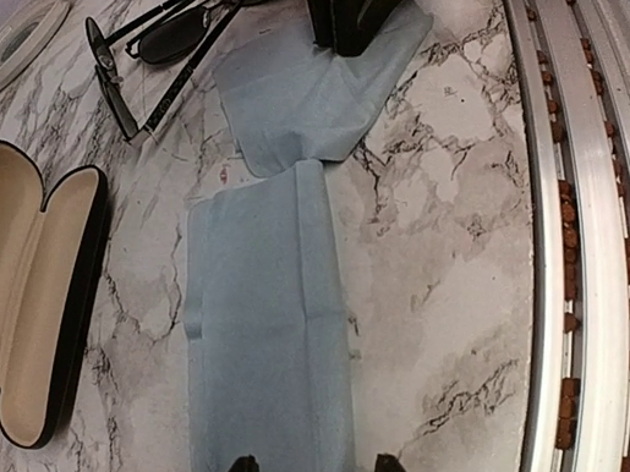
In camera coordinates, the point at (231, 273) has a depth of 18 centimetres.
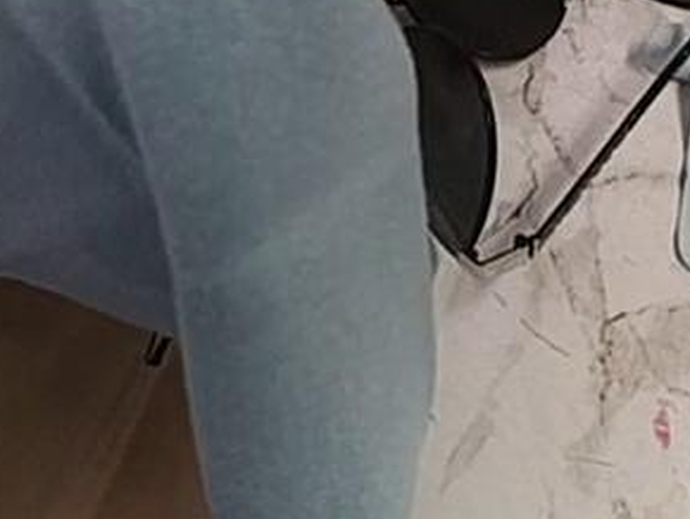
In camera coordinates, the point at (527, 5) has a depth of 24 centimetres.
